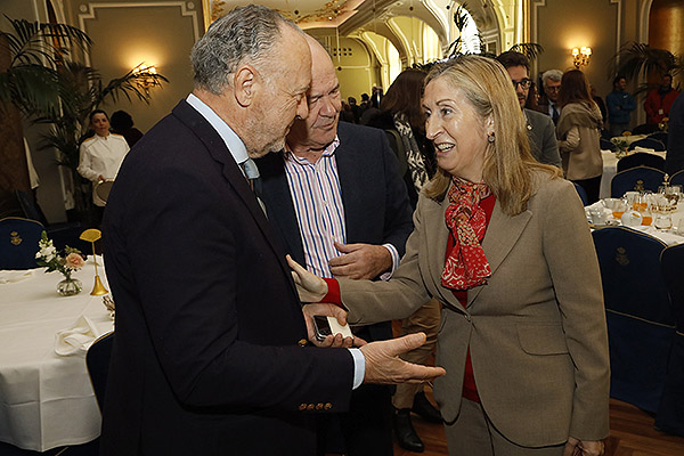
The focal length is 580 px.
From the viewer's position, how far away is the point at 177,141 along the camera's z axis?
1115 millimetres

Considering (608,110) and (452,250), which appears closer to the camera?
(452,250)

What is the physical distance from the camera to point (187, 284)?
39.7 inches

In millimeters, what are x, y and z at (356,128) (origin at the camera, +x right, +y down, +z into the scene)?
(53, -368, 2131)

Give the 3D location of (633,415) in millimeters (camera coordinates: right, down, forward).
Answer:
(1617, 1041, 3211)

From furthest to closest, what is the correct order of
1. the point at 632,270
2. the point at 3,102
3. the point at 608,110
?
the point at 608,110
the point at 3,102
the point at 632,270

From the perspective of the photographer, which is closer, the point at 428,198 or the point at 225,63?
the point at 225,63

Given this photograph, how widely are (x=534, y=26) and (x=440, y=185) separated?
11.2 meters

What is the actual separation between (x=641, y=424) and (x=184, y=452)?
2.79 meters

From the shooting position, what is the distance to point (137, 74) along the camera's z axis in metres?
9.27

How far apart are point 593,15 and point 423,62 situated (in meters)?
4.40

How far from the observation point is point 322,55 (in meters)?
1.85

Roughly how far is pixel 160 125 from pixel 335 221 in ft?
3.07

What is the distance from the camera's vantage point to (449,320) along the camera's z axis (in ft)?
5.63

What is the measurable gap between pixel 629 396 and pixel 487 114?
226 cm

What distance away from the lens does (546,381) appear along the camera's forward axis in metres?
1.56

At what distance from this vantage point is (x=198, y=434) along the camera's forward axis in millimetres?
1210

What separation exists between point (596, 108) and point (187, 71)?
7389 mm

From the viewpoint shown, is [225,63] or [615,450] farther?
[615,450]

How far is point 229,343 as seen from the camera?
1.07 meters

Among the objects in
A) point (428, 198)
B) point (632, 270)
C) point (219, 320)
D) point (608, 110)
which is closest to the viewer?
point (219, 320)

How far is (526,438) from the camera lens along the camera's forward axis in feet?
5.13

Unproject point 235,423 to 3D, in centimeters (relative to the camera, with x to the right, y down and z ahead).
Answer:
(-23, 42, 124)
